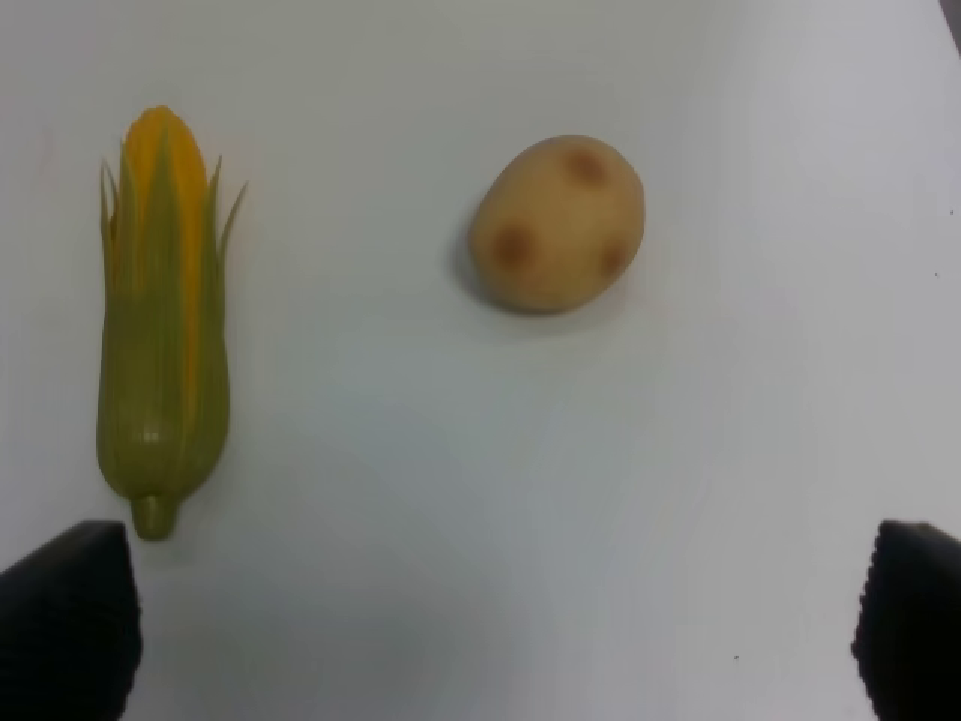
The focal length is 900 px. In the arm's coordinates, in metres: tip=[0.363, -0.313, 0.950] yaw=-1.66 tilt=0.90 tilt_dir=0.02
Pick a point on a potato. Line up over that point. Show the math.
Potato: at (559, 224)
Spot straight below the gripper: below the picture
Gap right in the picture ≈ 0.007 m
Gap up in the picture ≈ 0.185 m
Picture right, in the arm's axes = (cos(yaw), sin(yaw)) = (cos(-1.66), sin(-1.66)) = (-0.089, -0.996)
Picture up, in the arm's axes = (-sin(yaw), cos(yaw)) = (0.996, -0.089)
Move = gap right * picture right + gap up * picture up = 0.007 * (-0.089, -0.996) + 0.185 * (0.996, -0.089) = (0.184, -0.023) m
Goal = tip + move = (0.363, -0.313) + (0.184, -0.023) = (0.547, -0.336) m
Distance to move = sqrt(0.184^2 + (-0.023)^2) = 0.185 m
Lined up already (within 0.02 m)? 0.185 >= 0.02, so no
